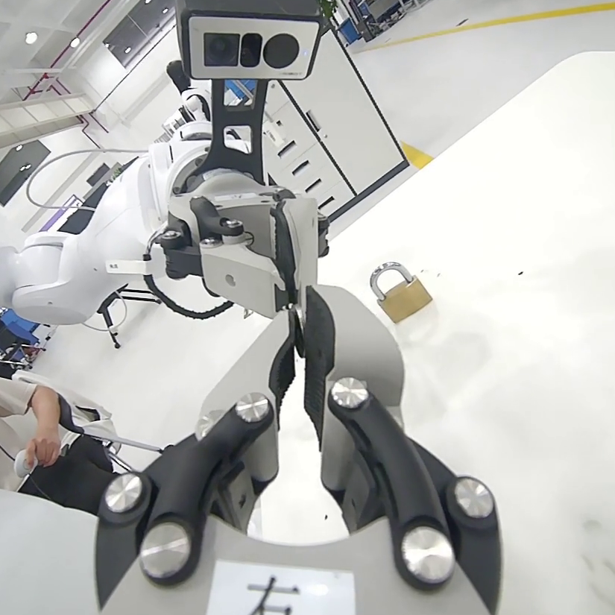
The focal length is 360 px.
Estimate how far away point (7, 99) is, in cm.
508.3
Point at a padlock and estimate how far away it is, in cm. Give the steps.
Location: (408, 298)
Endpoints: (378, 303), (415, 277)
Size in the image = √((415 - 378)² + (303 - 277)²) = 45 px
Actual size ≈ 4.2 cm
Depth = focal length · actual size / size in the image = 360 · 4.2 / 45 = 33.6 cm
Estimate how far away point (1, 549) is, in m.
0.292
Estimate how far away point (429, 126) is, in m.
2.498
